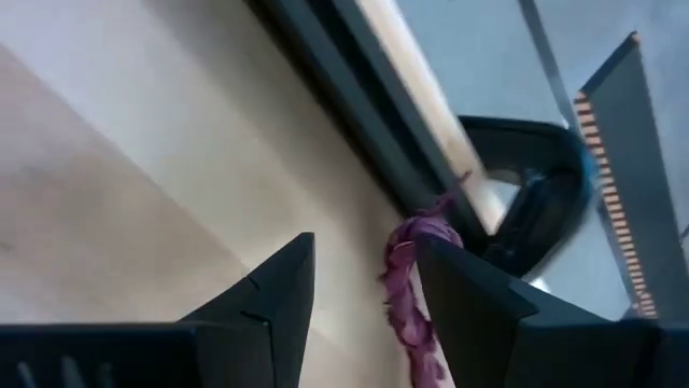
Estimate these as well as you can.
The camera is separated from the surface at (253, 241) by 12 cm.
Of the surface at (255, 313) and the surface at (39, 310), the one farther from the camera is the surface at (39, 310).
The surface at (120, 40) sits 10 cm from the camera.
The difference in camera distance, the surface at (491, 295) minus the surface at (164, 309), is -5 cm.
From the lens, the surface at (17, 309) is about 10 cm away.
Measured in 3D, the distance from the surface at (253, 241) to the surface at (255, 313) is 7 cm.
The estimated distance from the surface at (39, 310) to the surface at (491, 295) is 12 cm.
